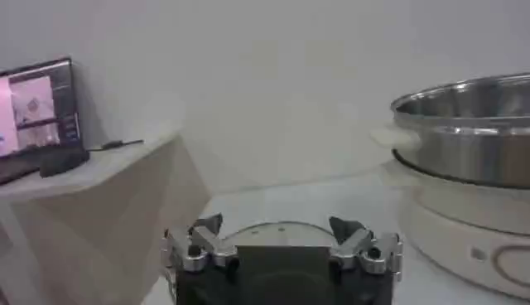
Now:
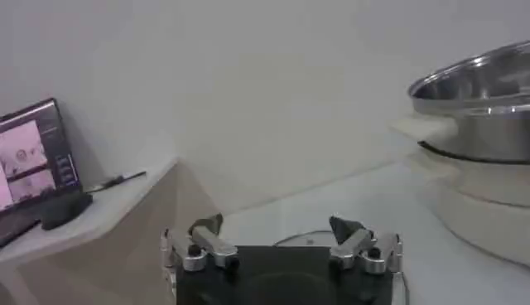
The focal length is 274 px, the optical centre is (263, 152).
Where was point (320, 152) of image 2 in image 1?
[310, 149]
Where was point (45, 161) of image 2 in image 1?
[53, 115]
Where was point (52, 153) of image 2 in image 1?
[61, 109]
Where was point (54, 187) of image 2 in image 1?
[57, 141]
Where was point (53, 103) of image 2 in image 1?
[68, 62]
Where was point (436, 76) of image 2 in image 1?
[422, 94]
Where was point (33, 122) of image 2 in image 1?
[47, 77]
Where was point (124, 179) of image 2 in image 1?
[123, 144]
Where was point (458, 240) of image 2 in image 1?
[413, 249]
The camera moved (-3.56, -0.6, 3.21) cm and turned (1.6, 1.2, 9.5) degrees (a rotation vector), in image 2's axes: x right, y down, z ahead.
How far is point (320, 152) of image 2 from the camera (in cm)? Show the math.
Match in image 1: (310, 149)
Lens distortion: small
Without the rotation = (310, 149) rotated by (-1.6, -1.2, -9.5) degrees = (304, 149)
Shift in x = 304 - 320 = -16 px
Pixels from centre = 304 - 263 = 41 px
Depth = (focal length · move right - pixels from centre · move ahead) / shift = (274 · (-3.56) - 41 · 3.21) / (-16) = (-975.44 - 131.61) / (-16) = -1107.05 / (-16) = 69.2 cm
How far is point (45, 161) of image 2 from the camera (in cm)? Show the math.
Match in image 1: (53, 115)
Lens distortion: small
Without the rotation = (53, 115) rotated by (-1.6, -1.2, -9.5) degrees = (41, 158)
Shift in x = 41 - 45 = -4 px, too small to triangulate
Depth by eye ≈ 69.0 cm
